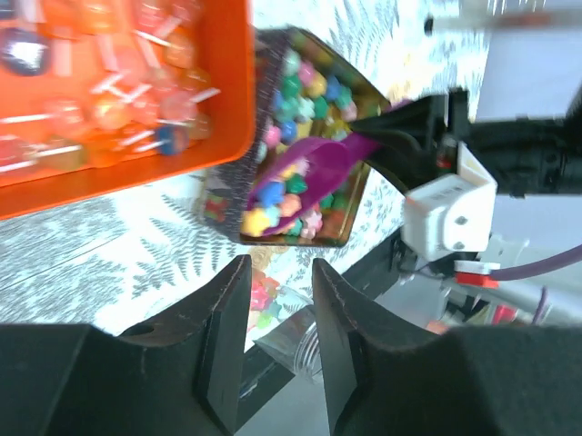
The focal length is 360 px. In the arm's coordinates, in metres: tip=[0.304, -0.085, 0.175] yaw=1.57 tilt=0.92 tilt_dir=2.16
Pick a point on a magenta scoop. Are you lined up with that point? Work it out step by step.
Magenta scoop: at (330, 158)
Spot straight below the gripper: (117, 185)
Error right in the image ≈ 0.169 m
Error up in the image ≈ -0.002 m
Image right, in the arm's axes = (cos(yaw), sin(yaw)) = (cos(1.57), sin(1.57)) = (0.001, 1.000)
Image up, in the arm's axes = (-sin(yaw), cos(yaw)) = (-1.000, 0.001)
Move = error right × image right + error up × image up = 0.169 × (0.001, 1.000) + (-0.002) × (-1.000, 0.001) = (0.002, 0.169) m
New position = tip + move = (0.304, -0.085) + (0.002, 0.169) = (0.306, 0.084) m
Length of the move = √(0.002² + 0.169²) = 0.169 m
Lined up (within 0.02 m)? 0.169 ≥ 0.02, so no
